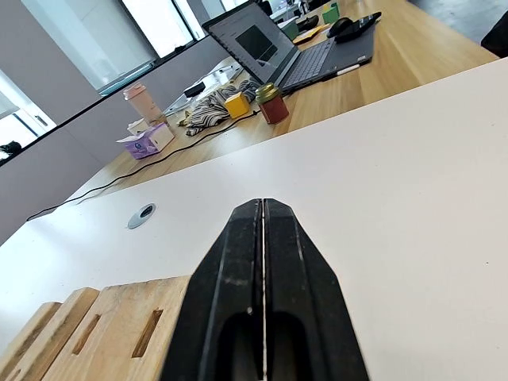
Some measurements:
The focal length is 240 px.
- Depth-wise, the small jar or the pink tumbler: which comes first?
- the small jar
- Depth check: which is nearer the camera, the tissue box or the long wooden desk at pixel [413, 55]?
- the long wooden desk
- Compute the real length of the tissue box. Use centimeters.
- around 15.7 centimetres
